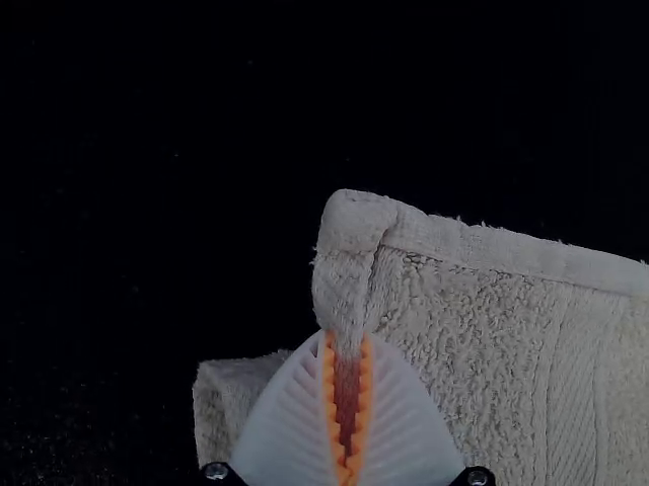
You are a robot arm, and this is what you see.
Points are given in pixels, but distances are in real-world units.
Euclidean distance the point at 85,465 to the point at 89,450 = 0.5 cm.
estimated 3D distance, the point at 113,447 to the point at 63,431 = 1.7 cm.
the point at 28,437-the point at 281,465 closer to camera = The point at 281,465.
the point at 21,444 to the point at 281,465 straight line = 9.6 cm.
